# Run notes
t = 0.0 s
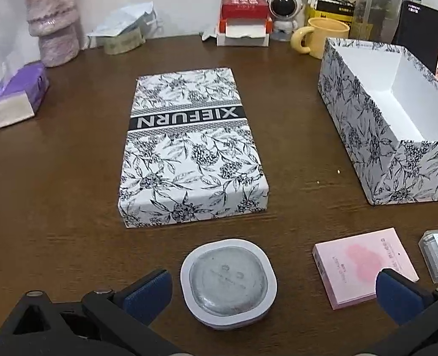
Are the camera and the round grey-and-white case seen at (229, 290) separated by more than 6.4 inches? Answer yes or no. Yes
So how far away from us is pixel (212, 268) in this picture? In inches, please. 10.4
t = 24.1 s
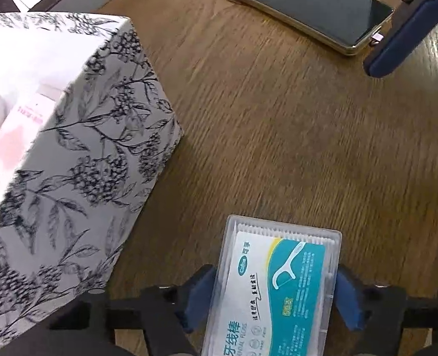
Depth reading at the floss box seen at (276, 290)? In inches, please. 5.3
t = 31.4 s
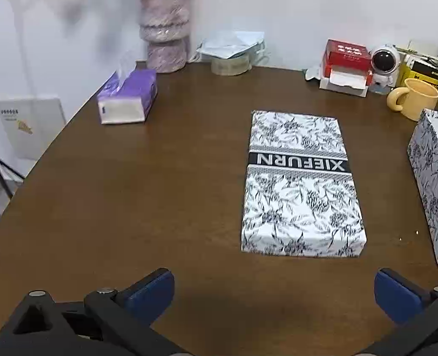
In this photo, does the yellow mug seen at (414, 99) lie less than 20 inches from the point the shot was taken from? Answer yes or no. No
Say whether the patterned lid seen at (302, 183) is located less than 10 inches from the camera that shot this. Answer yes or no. No
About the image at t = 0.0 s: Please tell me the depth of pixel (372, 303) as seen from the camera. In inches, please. 10.2
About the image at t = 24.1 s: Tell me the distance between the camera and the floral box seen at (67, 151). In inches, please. 4.7
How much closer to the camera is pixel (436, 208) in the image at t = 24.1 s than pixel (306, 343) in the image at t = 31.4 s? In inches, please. 5.5
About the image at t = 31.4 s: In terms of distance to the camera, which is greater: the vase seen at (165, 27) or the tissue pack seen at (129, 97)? vase
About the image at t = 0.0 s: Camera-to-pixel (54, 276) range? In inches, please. 11.7
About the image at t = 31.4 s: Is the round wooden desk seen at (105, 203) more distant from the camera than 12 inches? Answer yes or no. Yes
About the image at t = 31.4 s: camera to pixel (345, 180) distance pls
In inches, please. 17.0
